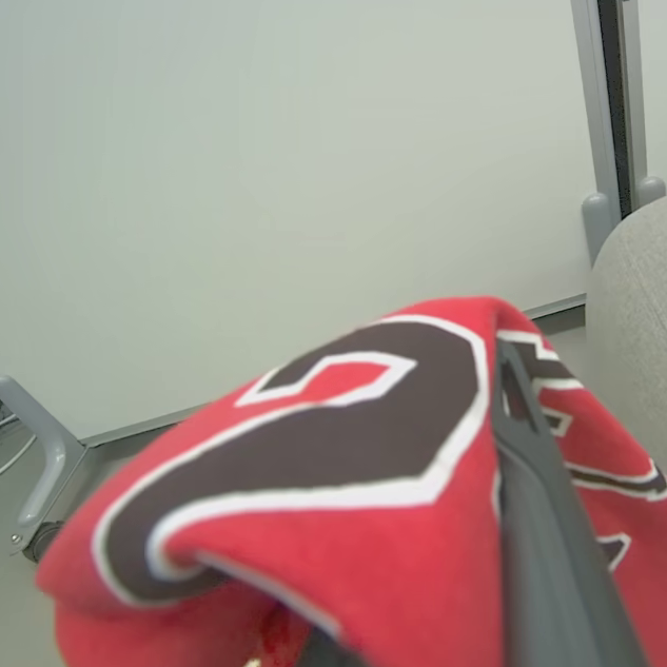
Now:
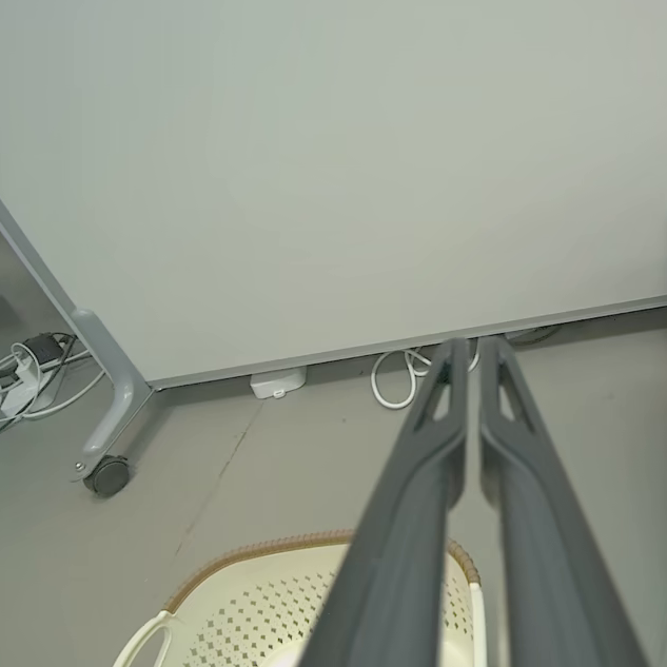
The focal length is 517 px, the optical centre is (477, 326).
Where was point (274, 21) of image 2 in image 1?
[152, 64]
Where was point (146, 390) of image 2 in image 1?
[80, 449]
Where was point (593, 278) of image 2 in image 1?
[517, 284]
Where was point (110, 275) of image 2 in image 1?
[20, 338]
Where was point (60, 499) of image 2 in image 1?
[0, 576]
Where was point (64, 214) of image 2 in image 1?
out of view
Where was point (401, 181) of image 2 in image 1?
[310, 211]
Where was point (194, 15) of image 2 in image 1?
[67, 66]
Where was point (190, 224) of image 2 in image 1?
[96, 277]
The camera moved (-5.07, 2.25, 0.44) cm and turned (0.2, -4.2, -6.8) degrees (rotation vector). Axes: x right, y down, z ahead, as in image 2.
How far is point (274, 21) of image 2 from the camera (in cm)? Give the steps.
Match in image 1: (152, 64)
Lens distortion: too large to triangulate
Depth by eye ≈ 58.3 cm
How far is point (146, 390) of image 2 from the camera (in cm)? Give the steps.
Match in image 1: (80, 449)
Lens distortion: too large to triangulate
Depth by eye ≈ 91.7 cm
